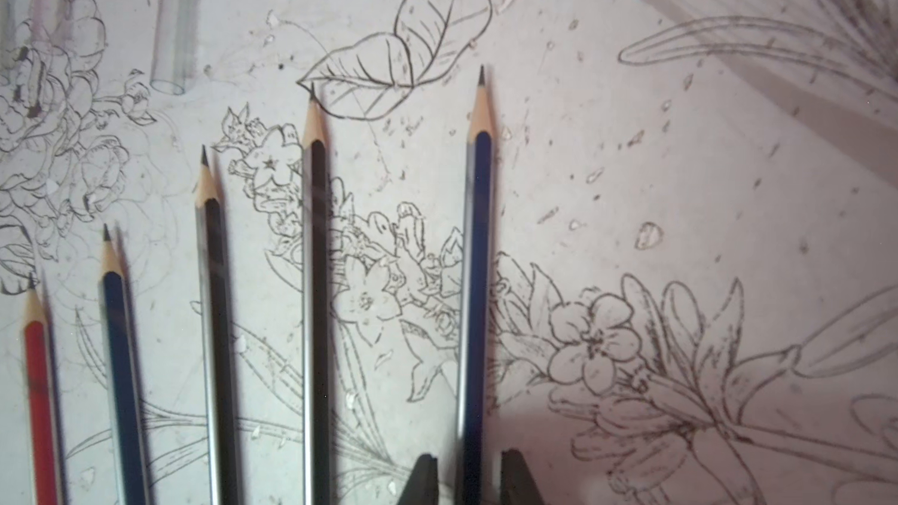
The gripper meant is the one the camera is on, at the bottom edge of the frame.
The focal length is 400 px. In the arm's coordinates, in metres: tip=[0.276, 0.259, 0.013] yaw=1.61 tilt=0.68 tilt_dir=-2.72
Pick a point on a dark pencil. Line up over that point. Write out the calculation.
Dark pencil: pixel (479, 170)
Where the gripper would land: (473, 473)
Offset right in the image ≈ 0.002 m
Offset up in the image ≈ 0.072 m
Image right, in the arm's axes = (cos(yaw), sin(yaw)) = (cos(1.61), sin(1.61)) = (-0.039, 0.999)
Image up, in the arm's axes = (-sin(yaw), cos(yaw)) = (-0.999, -0.039)
Move = offset right × image right + offset up × image up = 0.002 × (-0.039, 0.999) + 0.072 × (-0.999, -0.039) = (-0.072, -0.001) m
Goal = tip + move = (0.276, 0.259) + (-0.072, -0.001) = (0.204, 0.258) m
Distance to move = √((-0.072)² + (-0.001)²) = 0.072 m
Lined up to begin with (within 0.02 m)? 0.072 ≥ 0.02, so no
